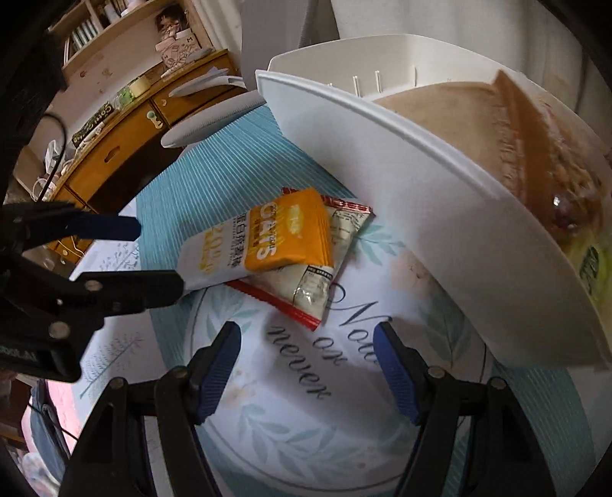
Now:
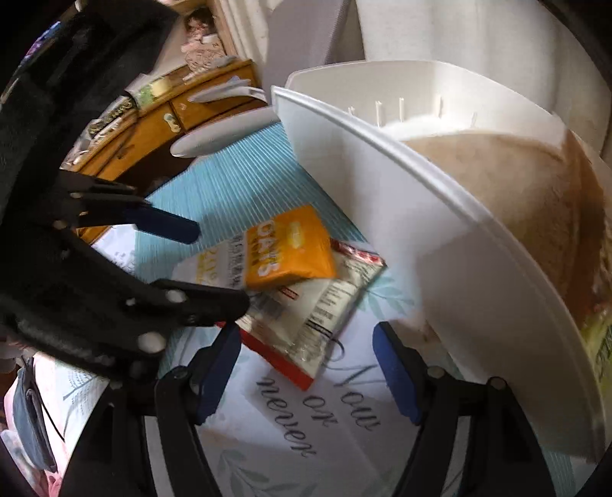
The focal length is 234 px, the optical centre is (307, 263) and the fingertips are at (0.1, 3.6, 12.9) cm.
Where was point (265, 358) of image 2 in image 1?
[274, 305]
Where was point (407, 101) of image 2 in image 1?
[383, 72]
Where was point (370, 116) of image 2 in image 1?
[350, 88]
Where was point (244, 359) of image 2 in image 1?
[255, 312]
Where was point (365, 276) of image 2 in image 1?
[356, 223]
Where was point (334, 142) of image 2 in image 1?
[321, 115]
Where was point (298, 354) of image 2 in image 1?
[303, 297]
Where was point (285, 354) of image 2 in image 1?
[291, 301]
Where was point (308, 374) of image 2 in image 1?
[315, 316]
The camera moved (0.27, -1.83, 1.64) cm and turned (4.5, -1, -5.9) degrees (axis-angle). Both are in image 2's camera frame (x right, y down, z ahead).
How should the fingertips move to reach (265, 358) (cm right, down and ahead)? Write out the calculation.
Same point in image 1: (274, 305)
Lens distortion: too large to triangulate
Depth by eye ≈ 12.4 cm
Right of the camera ≈ -2.4 cm
Down from the camera ≈ 5.4 cm
From the fingertips = (right, down, depth) - fingertips = (-2.4, 5.4, 12.4) - (0.1, 3.6, 12.9) = (-2.5, 1.8, -0.5) cm
Between the fingers? maybe
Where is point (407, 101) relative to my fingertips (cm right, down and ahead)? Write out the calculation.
Same point in image 1: (383, 72)
Lens distortion: too large to triangulate
Depth by eye ≈ 20.6 cm
Right of the camera ≈ 11.7 cm
Down from the camera ≈ -19.0 cm
From the fingertips = (right, down, depth) - fingertips = (11.7, -19.0, 20.6) - (0.1, 3.6, 12.9) = (11.6, -22.6, 7.7) cm
Between the fingers? no
